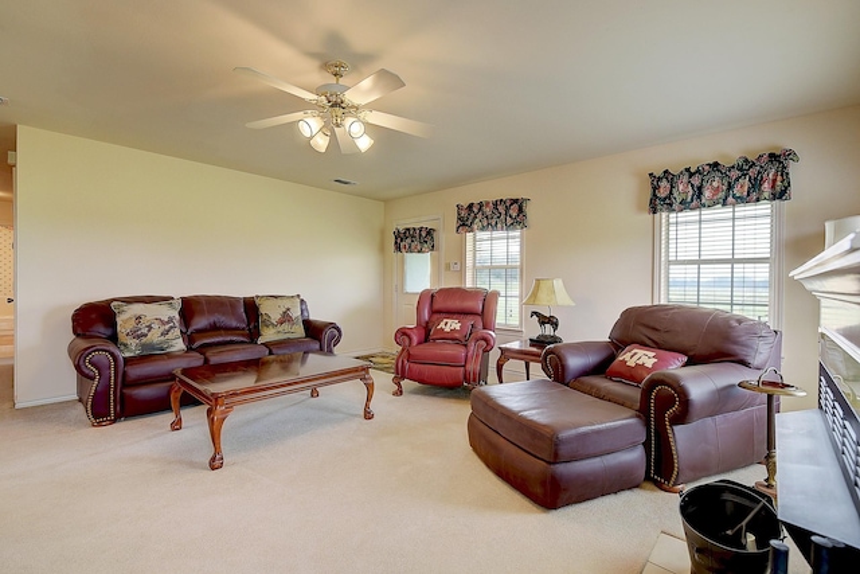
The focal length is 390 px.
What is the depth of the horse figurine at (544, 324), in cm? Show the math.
Endpoints: (530, 317), (557, 317)
Actual size ≈ 27.3 cm
Size in pixels = 557 - 530 = 27 px
Depth = focal length × actual size / size in pixels = 390 × 27.3 / 27 = 394.3 cm
